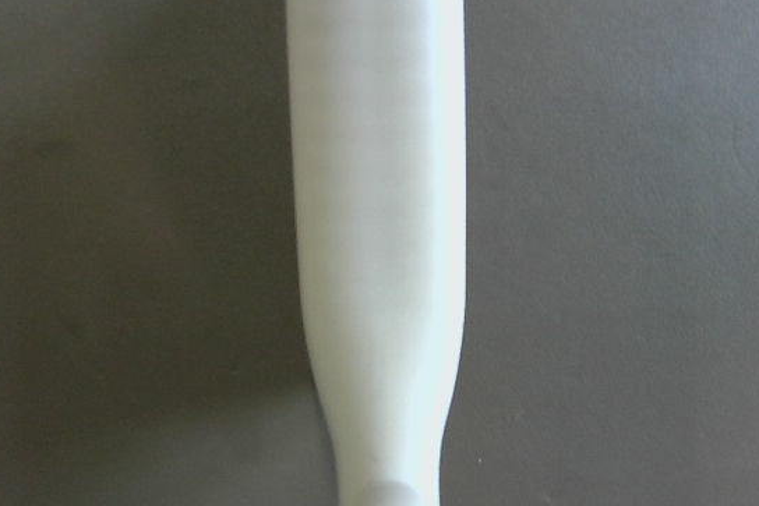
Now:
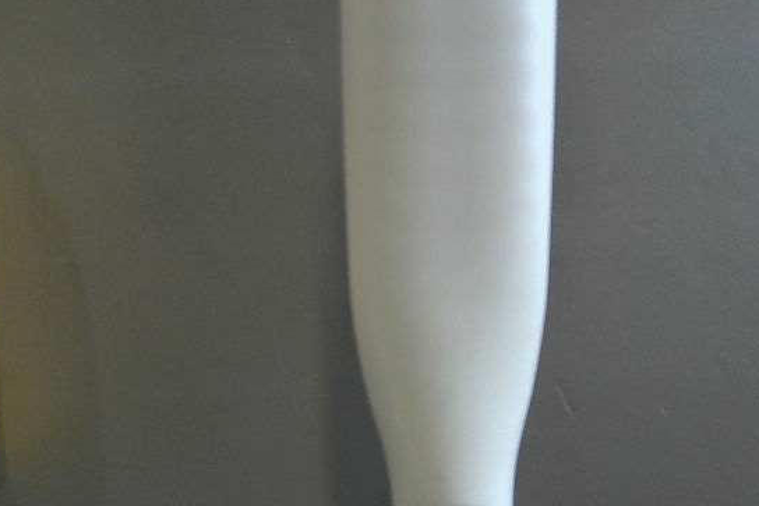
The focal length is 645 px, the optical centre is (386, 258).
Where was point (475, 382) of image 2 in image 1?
moved
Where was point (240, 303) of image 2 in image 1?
out of view
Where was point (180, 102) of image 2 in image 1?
out of view
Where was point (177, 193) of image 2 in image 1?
out of view
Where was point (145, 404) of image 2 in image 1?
out of view
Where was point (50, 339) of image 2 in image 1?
out of view
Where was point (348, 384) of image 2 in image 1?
out of view
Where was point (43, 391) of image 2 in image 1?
out of view
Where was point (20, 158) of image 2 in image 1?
out of view
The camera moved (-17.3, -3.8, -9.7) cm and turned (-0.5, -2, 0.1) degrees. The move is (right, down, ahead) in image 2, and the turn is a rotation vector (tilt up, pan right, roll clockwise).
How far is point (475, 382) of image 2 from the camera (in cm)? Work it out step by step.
Same point in image 1: it moved, so can't triangulate
Depth by eye: about 11.1 cm
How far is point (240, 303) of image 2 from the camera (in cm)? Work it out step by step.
Same point in image 1: out of view, so can't triangulate
Depth by eye: about 30.9 cm
